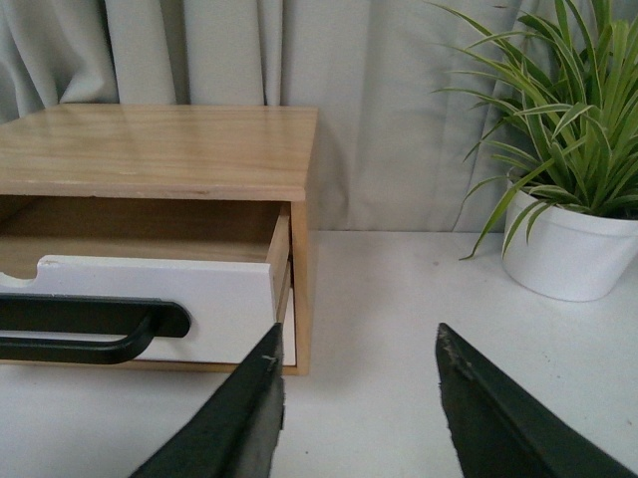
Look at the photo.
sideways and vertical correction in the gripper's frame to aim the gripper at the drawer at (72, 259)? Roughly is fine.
Move 16 cm to the left and 6 cm down.

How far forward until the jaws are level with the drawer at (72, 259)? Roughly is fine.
Approximately 12 cm.

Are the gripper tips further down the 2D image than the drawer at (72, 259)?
Yes.

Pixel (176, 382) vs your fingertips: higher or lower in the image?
Pixel (176, 382) is lower in the image.

